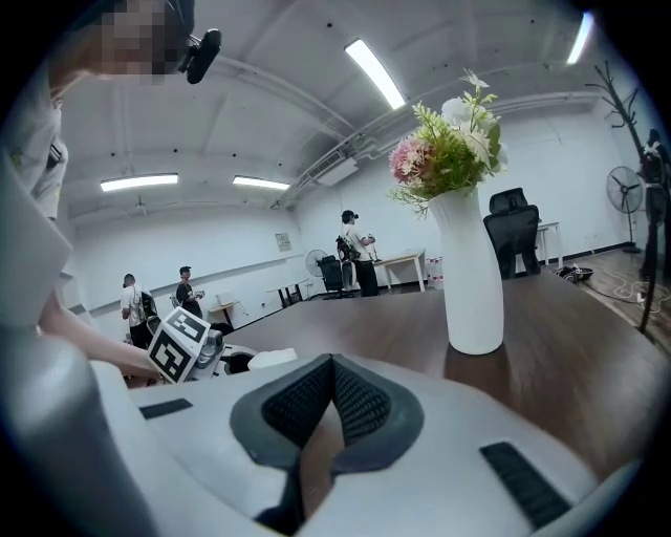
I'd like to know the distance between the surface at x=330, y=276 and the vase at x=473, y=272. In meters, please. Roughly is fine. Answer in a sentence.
From the surface at x=330, y=276 to the vase at x=473, y=272 it is 3.4 metres.
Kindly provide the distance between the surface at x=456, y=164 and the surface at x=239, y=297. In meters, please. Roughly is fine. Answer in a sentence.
Between the surface at x=456, y=164 and the surface at x=239, y=297, the distance is 4.0 metres.
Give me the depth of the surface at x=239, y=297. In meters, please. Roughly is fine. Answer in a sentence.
The estimated depth of the surface at x=239, y=297 from the camera is 3.3 metres.
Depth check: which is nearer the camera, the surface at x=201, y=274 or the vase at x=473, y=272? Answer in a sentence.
Depth-wise, of the surface at x=201, y=274 and the vase at x=473, y=272, the nearer is the vase at x=473, y=272.
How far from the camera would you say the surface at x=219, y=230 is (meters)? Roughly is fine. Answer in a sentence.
Looking through the camera, the surface at x=219, y=230 is about 3.1 metres away.
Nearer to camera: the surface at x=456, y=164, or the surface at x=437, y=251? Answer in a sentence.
Measured from the camera, the closer of the surface at x=456, y=164 and the surface at x=437, y=251 is the surface at x=456, y=164.
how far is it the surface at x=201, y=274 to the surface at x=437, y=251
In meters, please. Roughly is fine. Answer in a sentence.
The straight-line distance between the surface at x=201, y=274 and the surface at x=437, y=251 is 4.7 metres.
